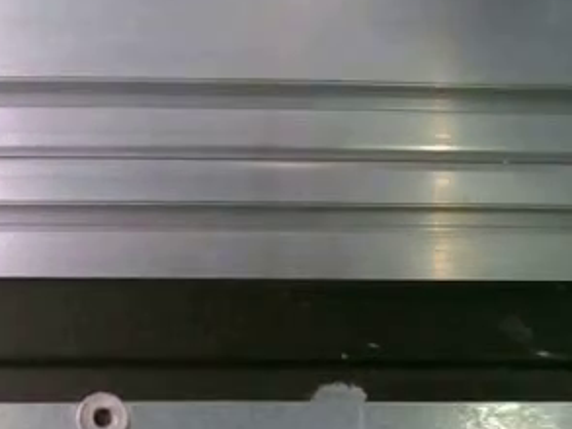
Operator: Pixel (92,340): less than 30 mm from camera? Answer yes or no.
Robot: No.
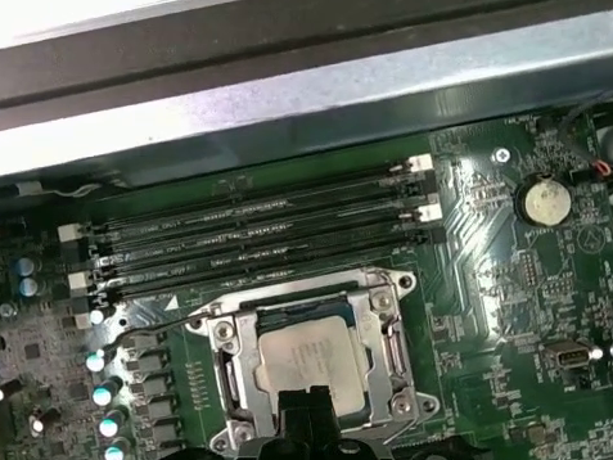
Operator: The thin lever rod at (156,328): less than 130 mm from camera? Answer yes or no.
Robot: No.
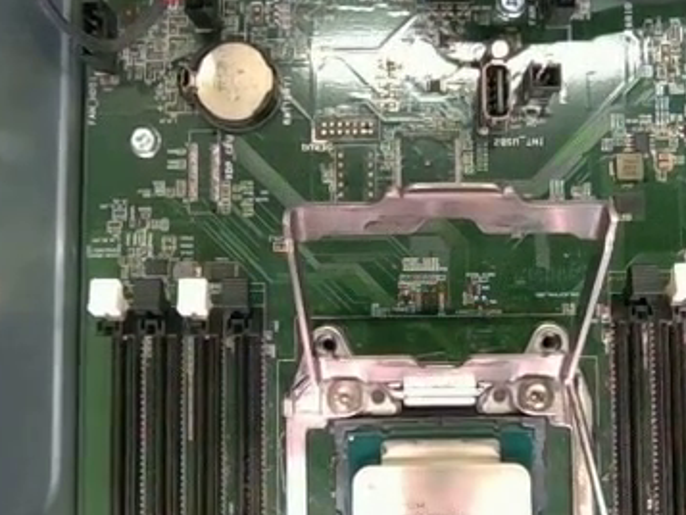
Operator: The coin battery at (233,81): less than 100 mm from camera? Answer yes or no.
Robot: No.
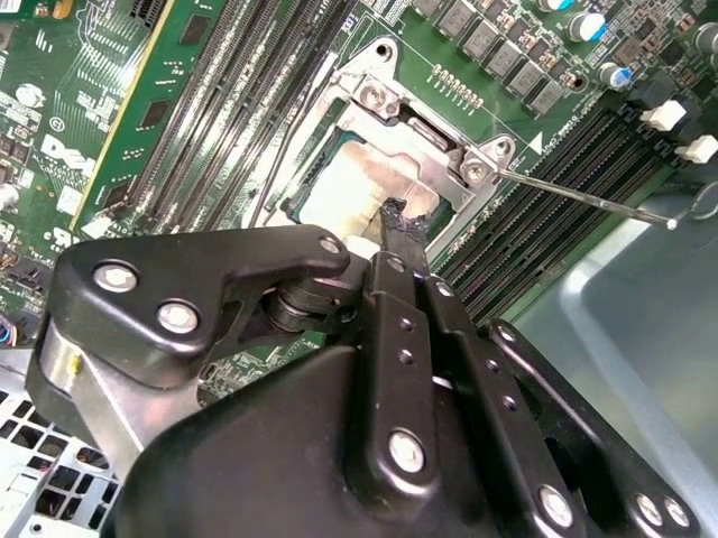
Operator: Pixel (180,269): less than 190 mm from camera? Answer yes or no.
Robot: Yes.
